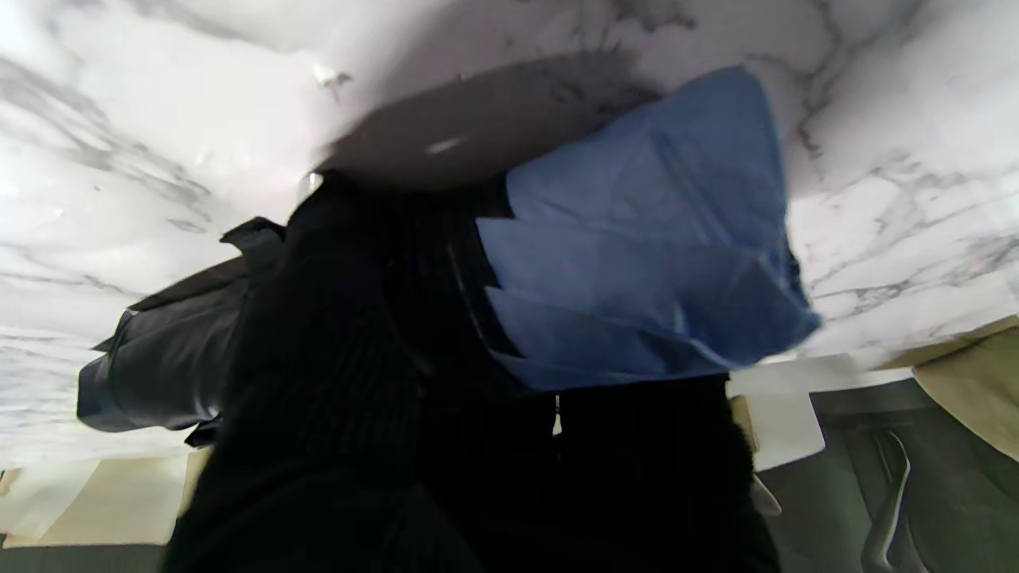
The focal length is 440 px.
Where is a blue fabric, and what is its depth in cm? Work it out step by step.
Pixel: (642, 259)
Edge pixels: (496, 273), (786, 206)
Span in pixels = √((786 - 496)² + (273 - 206)²) = 298 px
True span ≈ 5.4 cm
Depth = focal length × true span / span in pixels = 440 × 5.4 / 298 = 8.0 cm
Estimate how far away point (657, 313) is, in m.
0.082
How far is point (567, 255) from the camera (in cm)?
8.5
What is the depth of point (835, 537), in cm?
60.9
